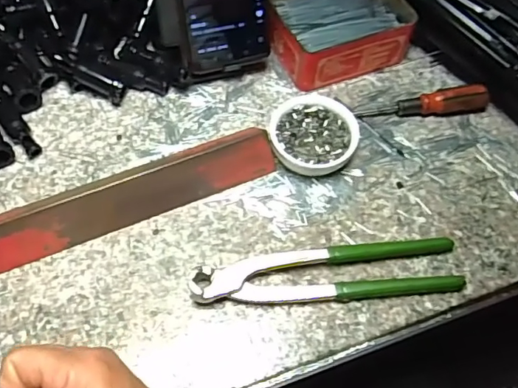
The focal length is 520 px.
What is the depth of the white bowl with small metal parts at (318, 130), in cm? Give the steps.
Edge pixels: (267, 132), (360, 132)
True size: about 7.9 cm
Size in pixels = 360 - 267 = 93 px
Distance = focal length * true size / size in pixels = 520 * 7.9 / 93 = 44.2 cm
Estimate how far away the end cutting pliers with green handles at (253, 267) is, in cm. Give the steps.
Edge pixels: (192, 300), (462, 276)
True size: about 20.0 cm
Size in pixels = sqrt((462 - 192)^2 + (300 - 276)^2) = 271 px
Distance = focal length * true size / size in pixels = 520 * 20.0 / 271 = 38.4 cm
